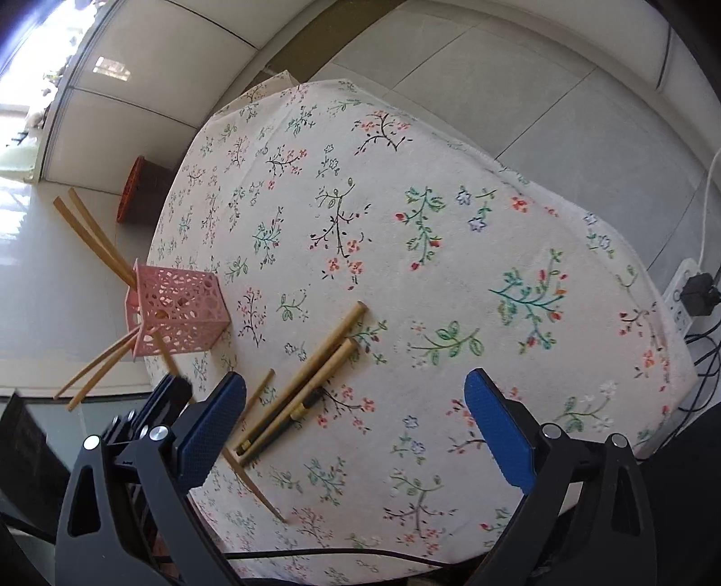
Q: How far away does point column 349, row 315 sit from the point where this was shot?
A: 188 millimetres.
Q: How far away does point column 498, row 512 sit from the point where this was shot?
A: 123 millimetres.
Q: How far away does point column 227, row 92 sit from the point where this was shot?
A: 799 millimetres.
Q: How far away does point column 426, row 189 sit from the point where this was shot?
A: 166 millimetres.
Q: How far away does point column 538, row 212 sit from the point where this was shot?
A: 129 millimetres.
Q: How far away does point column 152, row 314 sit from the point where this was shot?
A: 202 millimetres.
